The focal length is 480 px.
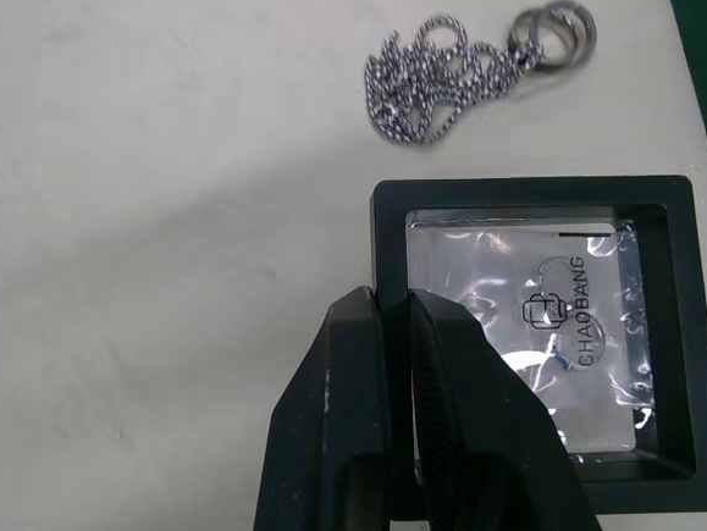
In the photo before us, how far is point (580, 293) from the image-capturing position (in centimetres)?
10.1

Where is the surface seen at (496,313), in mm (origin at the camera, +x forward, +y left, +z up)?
(102, -31, -10)

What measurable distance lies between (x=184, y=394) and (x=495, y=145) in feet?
0.35

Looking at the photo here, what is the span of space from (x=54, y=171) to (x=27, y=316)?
1.57 inches

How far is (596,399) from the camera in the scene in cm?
9.8

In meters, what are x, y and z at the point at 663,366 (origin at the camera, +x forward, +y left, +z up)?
(0.094, -0.062, -0.020)

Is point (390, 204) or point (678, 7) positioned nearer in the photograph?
point (390, 204)

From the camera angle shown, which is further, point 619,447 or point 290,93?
point 290,93

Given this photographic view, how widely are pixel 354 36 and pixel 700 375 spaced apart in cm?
12.0

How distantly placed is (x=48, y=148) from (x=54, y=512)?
95 millimetres

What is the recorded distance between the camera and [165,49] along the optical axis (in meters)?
0.14

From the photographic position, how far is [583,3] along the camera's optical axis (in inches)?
5.56

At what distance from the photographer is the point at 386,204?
10.0 cm

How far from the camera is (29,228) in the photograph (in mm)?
127

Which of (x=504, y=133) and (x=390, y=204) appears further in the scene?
(x=504, y=133)

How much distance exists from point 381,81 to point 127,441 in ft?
0.39

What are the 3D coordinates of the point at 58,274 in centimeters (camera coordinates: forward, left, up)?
(12.6, 7.9, -0.2)

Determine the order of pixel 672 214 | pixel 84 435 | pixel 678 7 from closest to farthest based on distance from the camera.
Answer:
pixel 672 214
pixel 84 435
pixel 678 7

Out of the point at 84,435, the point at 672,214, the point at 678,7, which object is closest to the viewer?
the point at 672,214

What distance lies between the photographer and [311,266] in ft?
0.41

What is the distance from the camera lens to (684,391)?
9.0cm

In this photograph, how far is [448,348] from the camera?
0.07 m

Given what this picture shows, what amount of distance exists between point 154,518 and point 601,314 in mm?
115
